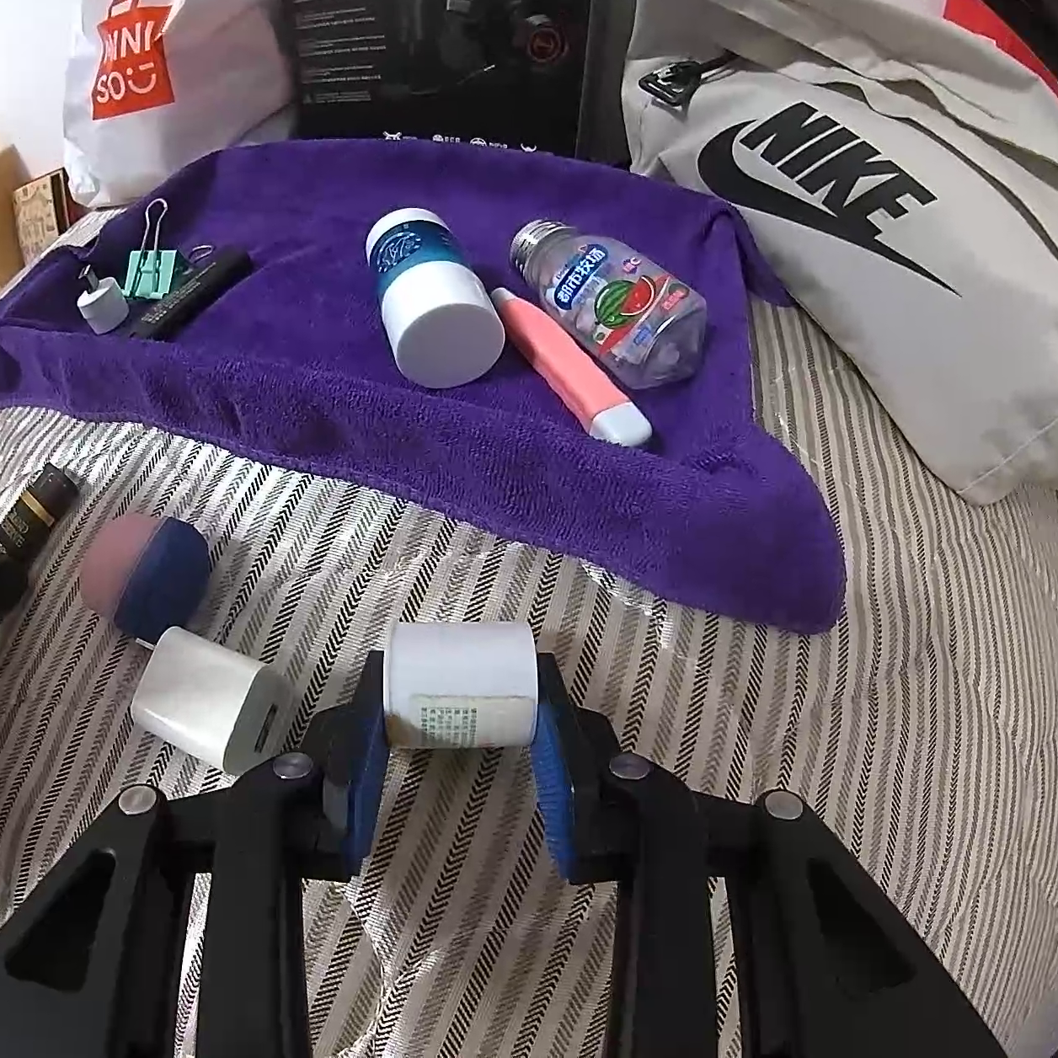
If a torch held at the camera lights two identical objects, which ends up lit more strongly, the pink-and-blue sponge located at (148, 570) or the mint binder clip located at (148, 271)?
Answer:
the pink-and-blue sponge
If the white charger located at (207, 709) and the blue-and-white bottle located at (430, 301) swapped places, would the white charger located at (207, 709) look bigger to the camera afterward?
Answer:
no
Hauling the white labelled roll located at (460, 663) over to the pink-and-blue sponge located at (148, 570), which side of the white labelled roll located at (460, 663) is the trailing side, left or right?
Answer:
right
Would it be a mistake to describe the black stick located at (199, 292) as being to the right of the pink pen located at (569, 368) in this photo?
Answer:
yes
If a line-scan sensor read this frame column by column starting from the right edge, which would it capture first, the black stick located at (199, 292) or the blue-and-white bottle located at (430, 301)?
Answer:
the blue-and-white bottle
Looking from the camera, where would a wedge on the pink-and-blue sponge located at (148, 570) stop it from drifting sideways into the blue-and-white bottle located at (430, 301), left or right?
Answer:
right
